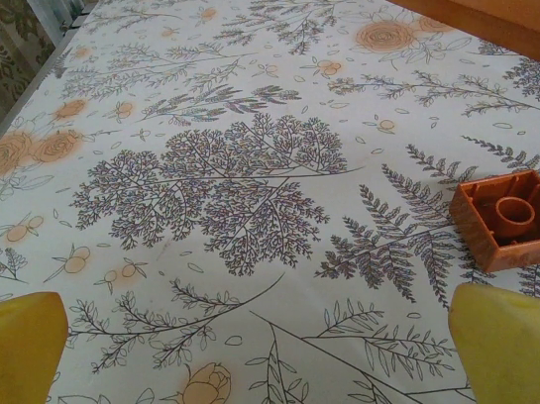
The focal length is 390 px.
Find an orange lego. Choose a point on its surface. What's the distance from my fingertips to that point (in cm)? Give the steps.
Where the fingertips would meet: at (256, 308), depth: about 9.4 cm
Orange lego: at (506, 215), depth: about 15.4 cm
Ahead = object depth - fingertip depth = 15.4 - 9.4 = 6.0 cm
Right of the fingertips: about 10.2 cm
Down from the fingertips: about -1.5 cm
Total distance = sqrt(ahead^2 + right^2 + down^2) = sqrt(6.0^2 + 10.2^2 + (-1.5)^2) = 11.9 cm
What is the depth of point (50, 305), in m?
0.089
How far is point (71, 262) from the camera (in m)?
0.195
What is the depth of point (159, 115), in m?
0.261
